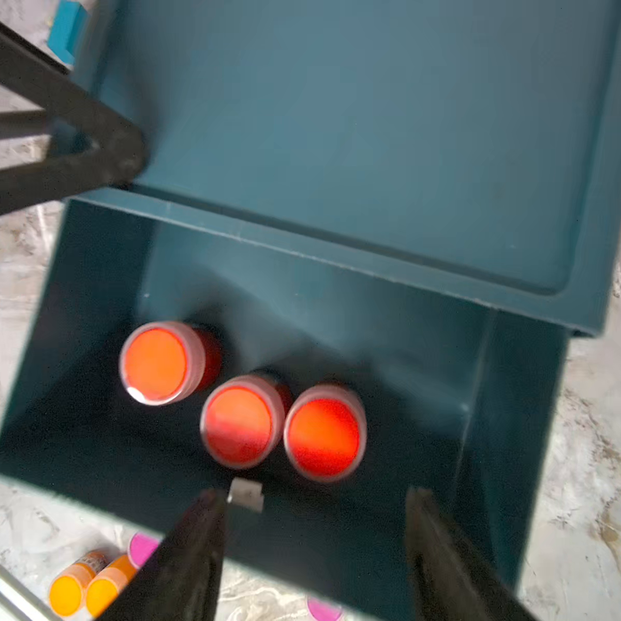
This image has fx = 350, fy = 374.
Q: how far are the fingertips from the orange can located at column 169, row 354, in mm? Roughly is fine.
87 mm

